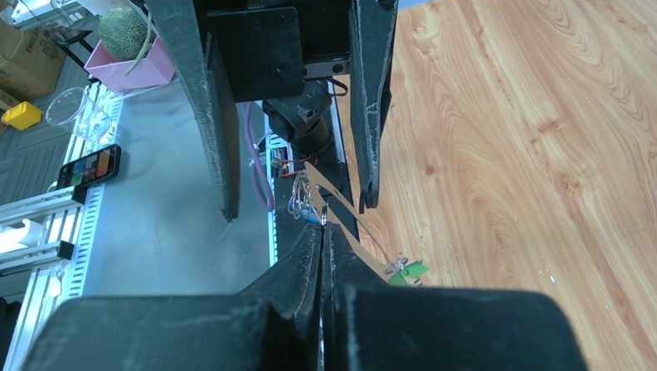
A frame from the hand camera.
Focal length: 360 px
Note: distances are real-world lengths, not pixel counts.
### How far is the spot at (312,273) from the spot at (41,171)?
Roughly 262 centimeters in a straight line.

### how far away is the spot at (94,130) from the camera in this shot
Depth: 72 centimeters.

### Looking at this photo, is the spot at (639,266) or the spot at (32,44) farther from where the picture was taken?
Probably the spot at (32,44).

### Calculate the distance from the spot at (32,44) to the spot at (531,66).
306 centimeters or so.

### Give the depth of the spot at (21,294) relative to the camera.
The camera is 71 centimeters from the spot at (21,294).

